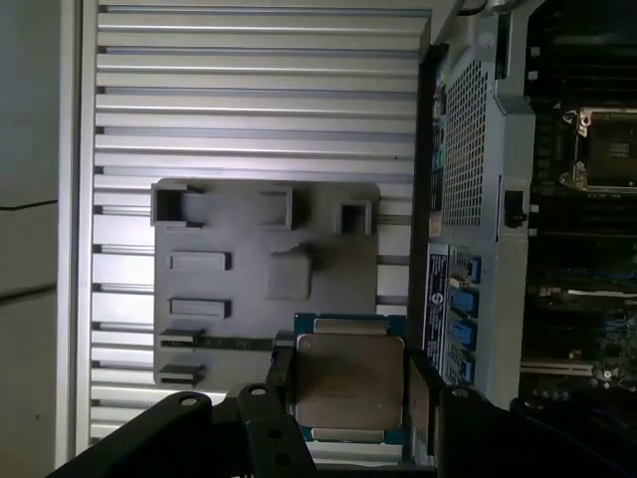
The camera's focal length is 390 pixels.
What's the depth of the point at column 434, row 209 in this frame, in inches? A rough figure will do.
14 inches.
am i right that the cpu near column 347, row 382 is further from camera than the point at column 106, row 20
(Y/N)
N.
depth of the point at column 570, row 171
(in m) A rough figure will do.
0.35 metres.
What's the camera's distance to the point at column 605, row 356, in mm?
358 millimetres.
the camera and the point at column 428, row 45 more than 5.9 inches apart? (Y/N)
Y.
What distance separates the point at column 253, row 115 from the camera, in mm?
386 millimetres.
